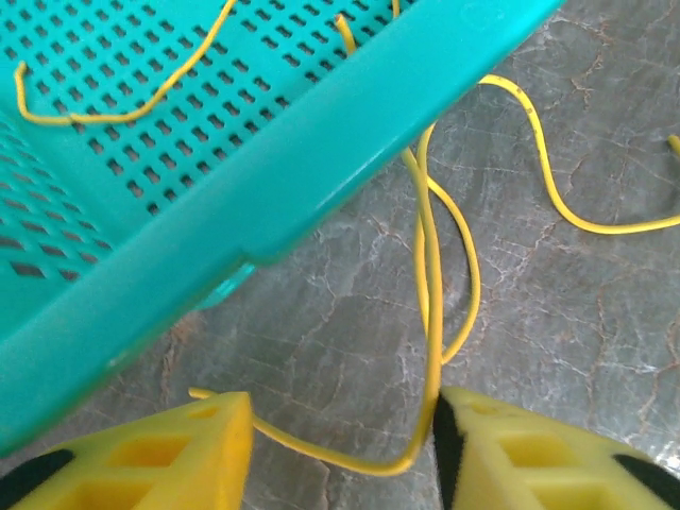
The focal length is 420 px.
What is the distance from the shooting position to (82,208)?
16.0 cm

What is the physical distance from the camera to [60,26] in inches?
8.09

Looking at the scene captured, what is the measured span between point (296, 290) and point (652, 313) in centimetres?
13.0

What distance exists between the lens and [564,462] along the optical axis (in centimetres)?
6.3

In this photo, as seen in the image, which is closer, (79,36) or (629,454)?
(629,454)

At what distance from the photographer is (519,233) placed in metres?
0.162

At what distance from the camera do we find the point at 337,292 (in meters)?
0.159

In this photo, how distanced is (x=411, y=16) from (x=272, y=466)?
13.8cm

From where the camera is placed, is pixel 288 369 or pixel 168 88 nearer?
pixel 288 369

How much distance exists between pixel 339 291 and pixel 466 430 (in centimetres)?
9.3

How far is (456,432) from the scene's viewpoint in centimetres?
7.0

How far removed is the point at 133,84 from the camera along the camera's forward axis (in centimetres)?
19.1

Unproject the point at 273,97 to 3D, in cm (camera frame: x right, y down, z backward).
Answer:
(-2.7, -7.0, -18.4)

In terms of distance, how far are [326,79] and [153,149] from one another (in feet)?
0.469

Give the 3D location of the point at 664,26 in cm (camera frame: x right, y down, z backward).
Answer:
(14.9, -10.4, -18.8)

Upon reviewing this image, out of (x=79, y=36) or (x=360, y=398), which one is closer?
(x=360, y=398)

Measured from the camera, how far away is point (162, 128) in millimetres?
186

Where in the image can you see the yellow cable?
[429,266]
